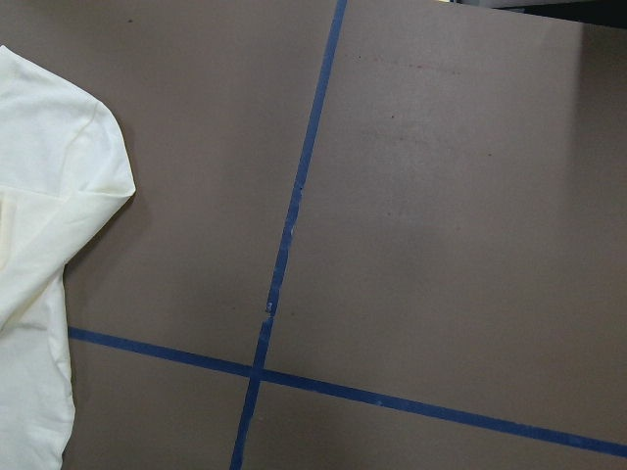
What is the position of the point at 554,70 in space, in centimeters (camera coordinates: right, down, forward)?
(23.8, -16.3, 45.0)

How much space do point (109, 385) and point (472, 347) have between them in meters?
0.328

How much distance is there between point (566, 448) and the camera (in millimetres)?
384

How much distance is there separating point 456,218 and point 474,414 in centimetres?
17.4

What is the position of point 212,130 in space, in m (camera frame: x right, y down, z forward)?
(-0.102, -0.103, 0.452)

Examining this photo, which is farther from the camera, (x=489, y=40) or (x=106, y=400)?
(x=489, y=40)

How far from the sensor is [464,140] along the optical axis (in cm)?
43.9

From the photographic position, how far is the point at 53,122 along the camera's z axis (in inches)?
18.05

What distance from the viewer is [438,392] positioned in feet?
1.301

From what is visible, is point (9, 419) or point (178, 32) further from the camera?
point (178, 32)

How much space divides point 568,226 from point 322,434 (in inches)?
11.53

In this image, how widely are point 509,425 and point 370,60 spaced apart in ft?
1.200

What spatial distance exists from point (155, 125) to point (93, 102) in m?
0.065

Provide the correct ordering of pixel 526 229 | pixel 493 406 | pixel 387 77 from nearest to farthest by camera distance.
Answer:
pixel 493 406 → pixel 526 229 → pixel 387 77

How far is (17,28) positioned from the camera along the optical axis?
1.582 feet

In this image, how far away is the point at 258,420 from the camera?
1.304 feet

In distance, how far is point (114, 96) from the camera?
46.3 centimetres

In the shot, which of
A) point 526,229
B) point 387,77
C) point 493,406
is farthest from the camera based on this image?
point 387,77

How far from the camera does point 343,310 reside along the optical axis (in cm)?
41.3

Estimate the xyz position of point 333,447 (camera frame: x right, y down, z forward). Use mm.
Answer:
(16, 185, 391)

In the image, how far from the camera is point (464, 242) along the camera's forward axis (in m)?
0.421

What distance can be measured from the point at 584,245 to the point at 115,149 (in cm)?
45.3

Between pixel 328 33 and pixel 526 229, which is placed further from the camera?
pixel 328 33
